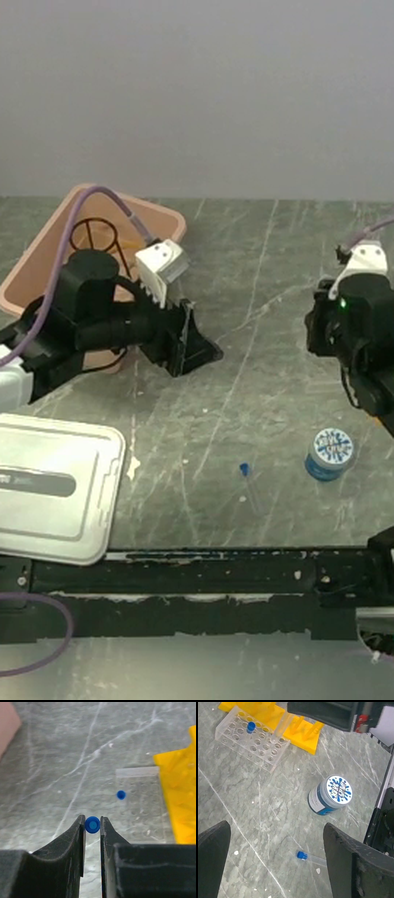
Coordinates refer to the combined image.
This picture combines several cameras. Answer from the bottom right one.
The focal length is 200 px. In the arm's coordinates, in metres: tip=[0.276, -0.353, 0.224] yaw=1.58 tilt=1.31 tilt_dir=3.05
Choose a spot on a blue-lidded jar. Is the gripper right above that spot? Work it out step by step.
Blue-lidded jar: at (329, 794)
Spot straight below the gripper: (236, 859)
Gap right in the image ~ 0.146 m
Gap up in the image ~ 0.117 m
Image right, in the arm's axes = (cos(yaw), sin(yaw)) = (cos(1.58), sin(1.58)) = (-0.009, 1.000)
Image up, in the arm's axes = (-sin(yaw), cos(yaw)) = (-1.000, -0.009)
Move = gap right * image right + gap up * image up = 0.146 * (-0.009, 1.000) + 0.117 * (-1.000, -0.009) = (-0.118, 0.145) m
New position = tip + move = (0.276, -0.353) + (-0.118, 0.145) = (0.158, -0.208) m
Distance to move = sqrt((-0.118)**2 + 0.145**2) = 0.187 m
Lined up (within 0.02 m)? 0.187 >= 0.02, so no
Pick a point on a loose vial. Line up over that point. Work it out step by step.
Loose vial: at (310, 857)
Spot straight below the gripper: (236, 859)
Gap right in the image ~ 0.140 m
Gap up in the image ~ 0.013 m
Image right, in the arm's axes = (cos(yaw), sin(yaw)) = (cos(1.58), sin(1.58)) = (-0.009, 1.000)
Image up, in the arm's axes = (-sin(yaw), cos(yaw)) = (-1.000, -0.009)
Move = gap right * image right + gap up * image up = 0.140 * (-0.009, 1.000) + 0.013 * (-1.000, -0.009) = (-0.014, 0.140) m
New position = tip + move = (0.276, -0.353) + (-0.014, 0.140) = (0.262, -0.213) m
Distance to move = sqrt((-0.014)**2 + 0.140**2) = 0.141 m
Lined up before moving (within 0.02 m)? 0.141 >= 0.02, so no
